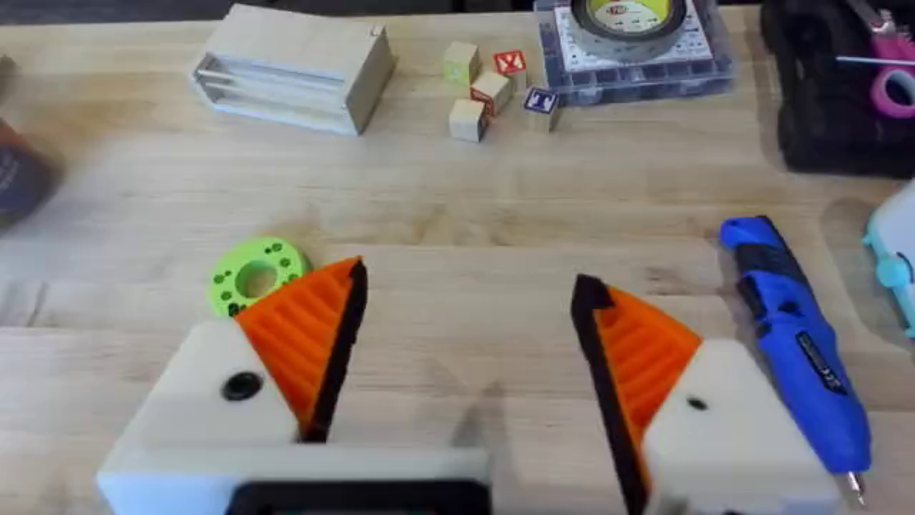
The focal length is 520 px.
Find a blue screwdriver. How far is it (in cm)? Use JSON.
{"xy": [792, 336], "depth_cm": 38.9}
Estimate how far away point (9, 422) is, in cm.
44.6
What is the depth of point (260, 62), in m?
0.546
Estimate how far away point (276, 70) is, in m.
0.551
